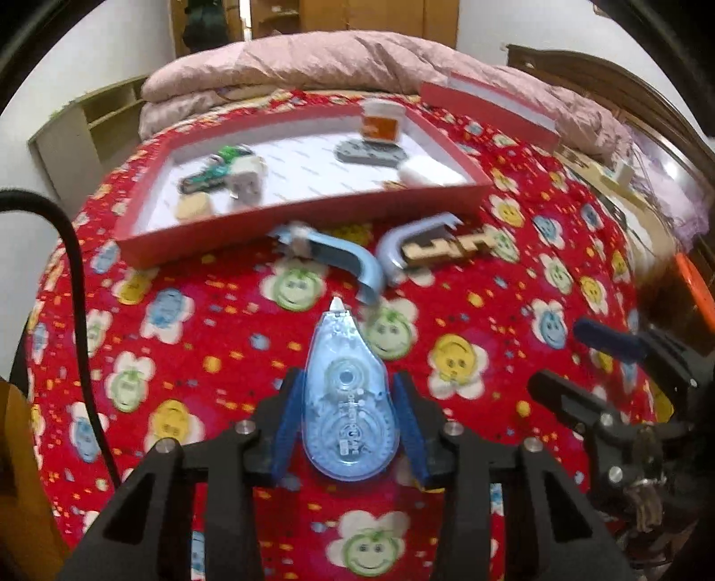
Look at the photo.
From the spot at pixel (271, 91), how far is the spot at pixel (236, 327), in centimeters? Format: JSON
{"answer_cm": 74}
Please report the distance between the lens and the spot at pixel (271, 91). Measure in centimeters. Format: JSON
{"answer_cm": 56}
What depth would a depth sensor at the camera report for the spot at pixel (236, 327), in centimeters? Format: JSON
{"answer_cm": 14}
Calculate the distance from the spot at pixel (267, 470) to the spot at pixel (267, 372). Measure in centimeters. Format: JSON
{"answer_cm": 7}
